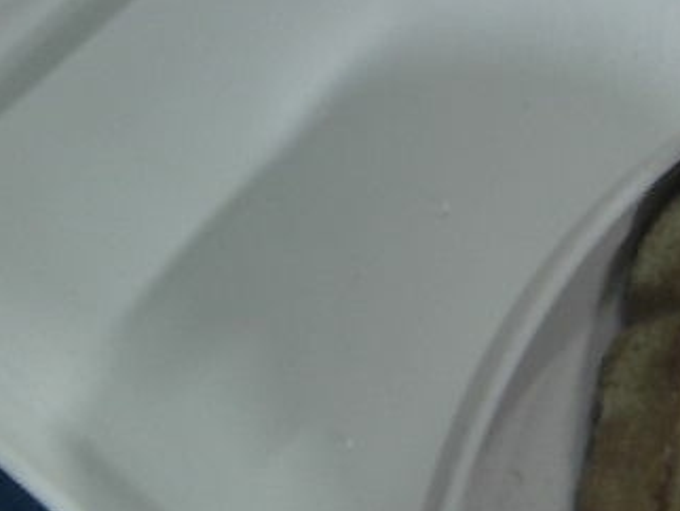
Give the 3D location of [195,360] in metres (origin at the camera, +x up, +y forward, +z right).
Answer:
(-0.019, 0.186, -0.027)

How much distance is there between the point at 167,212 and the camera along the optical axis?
180 millimetres

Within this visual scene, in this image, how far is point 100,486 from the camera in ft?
0.59

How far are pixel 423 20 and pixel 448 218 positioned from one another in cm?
4.1

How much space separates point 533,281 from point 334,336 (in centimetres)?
4.7

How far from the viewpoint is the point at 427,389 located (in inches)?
8.20

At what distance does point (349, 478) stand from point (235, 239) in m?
0.06

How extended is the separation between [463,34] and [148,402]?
9.6 centimetres

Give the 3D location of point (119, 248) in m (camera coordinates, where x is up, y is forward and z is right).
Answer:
(0.001, 0.177, -0.040)

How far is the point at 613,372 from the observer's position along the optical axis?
16.0 cm

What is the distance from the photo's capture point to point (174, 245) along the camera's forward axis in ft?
0.59

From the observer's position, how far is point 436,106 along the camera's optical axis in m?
0.20

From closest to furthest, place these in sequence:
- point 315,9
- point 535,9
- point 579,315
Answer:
point 579,315 → point 315,9 → point 535,9

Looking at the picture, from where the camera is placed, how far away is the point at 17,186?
0.17 m

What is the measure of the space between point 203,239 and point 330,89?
0.126 ft

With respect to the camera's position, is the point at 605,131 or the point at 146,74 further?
the point at 605,131

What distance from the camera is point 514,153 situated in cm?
21.0

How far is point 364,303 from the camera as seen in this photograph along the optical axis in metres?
0.20

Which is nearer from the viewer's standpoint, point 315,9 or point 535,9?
point 315,9

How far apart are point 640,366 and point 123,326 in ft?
0.29

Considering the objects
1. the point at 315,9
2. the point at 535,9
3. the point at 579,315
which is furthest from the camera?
the point at 535,9

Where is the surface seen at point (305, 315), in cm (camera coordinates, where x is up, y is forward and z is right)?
(-1.2, 19.4, -0.7)

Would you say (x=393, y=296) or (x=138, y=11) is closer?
(x=138, y=11)
